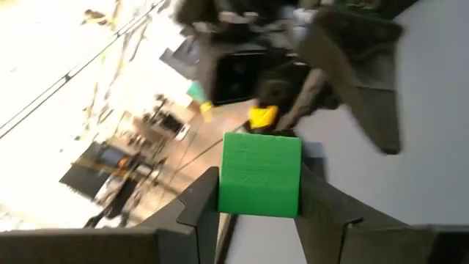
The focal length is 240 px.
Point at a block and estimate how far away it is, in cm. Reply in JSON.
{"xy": [261, 158], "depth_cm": 8.8}
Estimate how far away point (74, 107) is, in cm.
347.6
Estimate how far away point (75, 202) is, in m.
3.153
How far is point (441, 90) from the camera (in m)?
0.296
